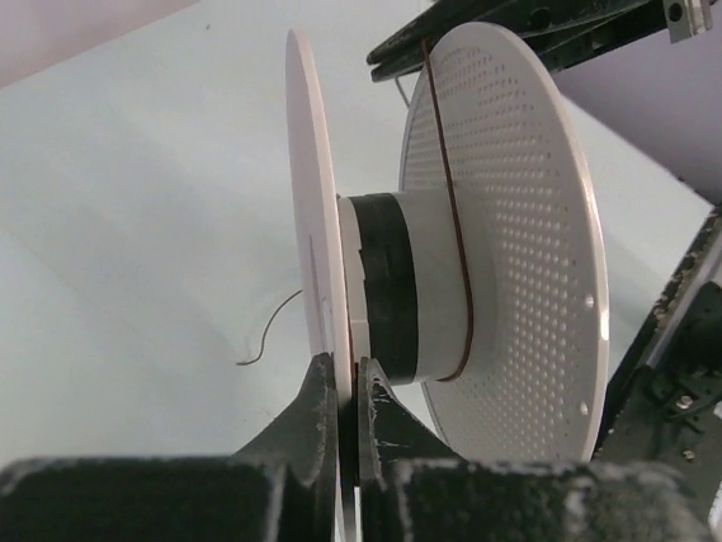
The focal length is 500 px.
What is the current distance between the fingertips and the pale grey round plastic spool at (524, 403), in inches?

Around 2.6 in to the pale grey round plastic spool at (524, 403).

